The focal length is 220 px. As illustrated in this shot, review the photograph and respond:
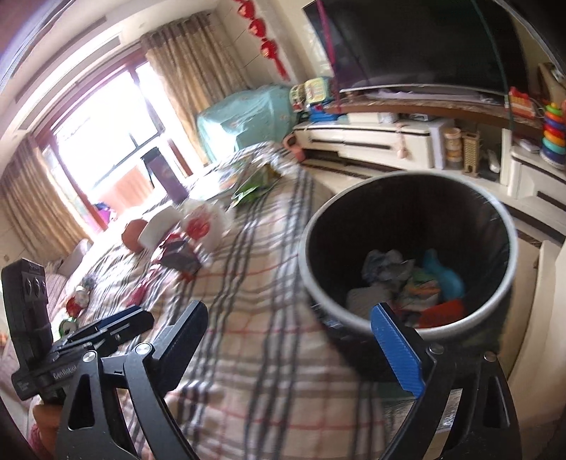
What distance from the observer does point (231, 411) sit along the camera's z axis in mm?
130

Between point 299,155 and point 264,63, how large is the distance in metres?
1.259

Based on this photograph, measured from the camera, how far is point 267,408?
0.405 feet

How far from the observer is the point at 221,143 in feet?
5.849

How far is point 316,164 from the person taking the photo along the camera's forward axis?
1622 millimetres

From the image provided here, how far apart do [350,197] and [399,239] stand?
0.314 ft

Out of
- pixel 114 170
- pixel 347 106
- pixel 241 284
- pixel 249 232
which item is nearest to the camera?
pixel 241 284

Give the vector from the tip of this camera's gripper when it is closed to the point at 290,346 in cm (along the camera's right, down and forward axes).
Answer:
(0.1, 4.4, 2.7)

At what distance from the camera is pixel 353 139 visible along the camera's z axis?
118.3 cm

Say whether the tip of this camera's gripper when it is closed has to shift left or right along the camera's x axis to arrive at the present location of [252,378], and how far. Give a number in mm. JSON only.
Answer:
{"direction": "left", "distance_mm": 29}

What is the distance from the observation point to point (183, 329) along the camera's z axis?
0.268 ft

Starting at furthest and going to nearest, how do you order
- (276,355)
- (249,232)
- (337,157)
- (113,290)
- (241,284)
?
(337,157) > (113,290) > (249,232) > (241,284) > (276,355)

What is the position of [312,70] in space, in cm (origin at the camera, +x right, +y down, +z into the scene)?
(21.8, -147.9, 143.3)

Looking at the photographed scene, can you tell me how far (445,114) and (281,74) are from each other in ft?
5.020

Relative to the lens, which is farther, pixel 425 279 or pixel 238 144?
pixel 238 144

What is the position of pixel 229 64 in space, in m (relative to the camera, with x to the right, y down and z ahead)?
(-0.701, -2.169, 1.915)

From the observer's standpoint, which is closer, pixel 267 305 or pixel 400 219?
pixel 267 305

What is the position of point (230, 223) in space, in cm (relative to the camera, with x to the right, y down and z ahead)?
(-8.7, -3.1, 32.3)

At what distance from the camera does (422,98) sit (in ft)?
2.309

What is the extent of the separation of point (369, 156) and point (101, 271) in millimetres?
1400

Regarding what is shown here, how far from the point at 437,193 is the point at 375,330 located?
0.200m

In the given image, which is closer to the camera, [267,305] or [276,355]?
[276,355]

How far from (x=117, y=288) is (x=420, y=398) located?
521 mm

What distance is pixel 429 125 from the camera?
2.468 feet

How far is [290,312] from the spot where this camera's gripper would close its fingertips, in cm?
5.2

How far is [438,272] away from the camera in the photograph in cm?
23.6

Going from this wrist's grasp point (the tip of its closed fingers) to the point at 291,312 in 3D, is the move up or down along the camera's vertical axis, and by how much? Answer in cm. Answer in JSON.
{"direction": "down", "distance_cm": 2.1}
